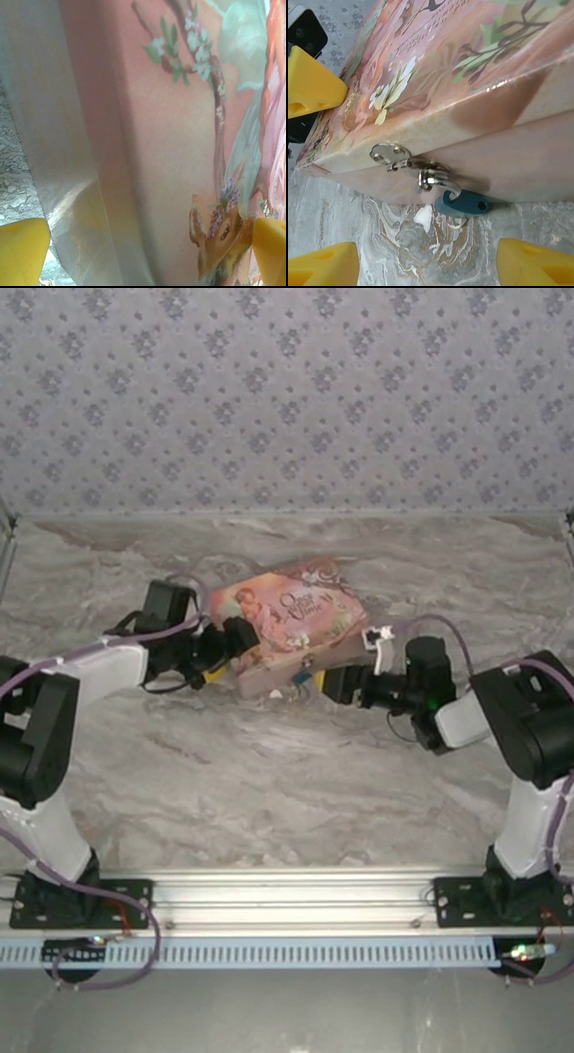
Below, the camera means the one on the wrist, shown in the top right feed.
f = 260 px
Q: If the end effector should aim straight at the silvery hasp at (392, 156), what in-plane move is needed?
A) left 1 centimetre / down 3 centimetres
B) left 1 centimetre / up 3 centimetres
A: B)
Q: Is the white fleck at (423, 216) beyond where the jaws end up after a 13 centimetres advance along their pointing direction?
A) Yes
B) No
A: B)
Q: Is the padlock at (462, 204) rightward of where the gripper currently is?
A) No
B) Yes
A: B)
